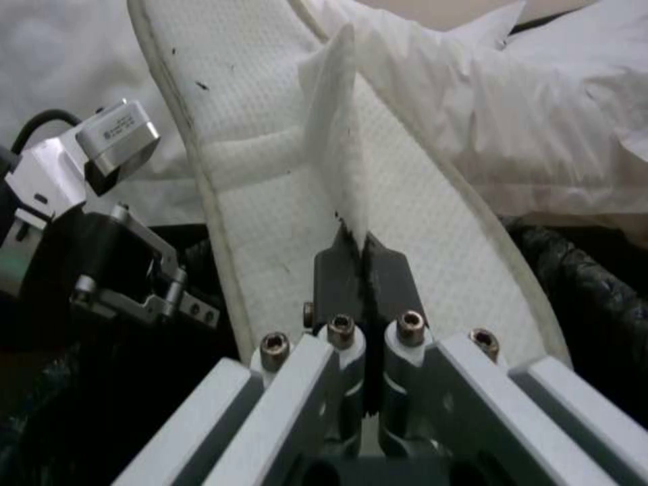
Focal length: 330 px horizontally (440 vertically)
- farther of pixel (34, 171) and pixel (498, 92): pixel (498, 92)
- pixel (169, 127) z distance from camera: 34 cm
- estimated depth of pixel (117, 226): 17 cm
- pixel (67, 165) depth estimate: 18 cm
- measured distance pixel (498, 92) to pixel (117, 226): 52 cm
- range to pixel (397, 48): 42 cm
- distance camera to pixel (256, 169): 18 cm
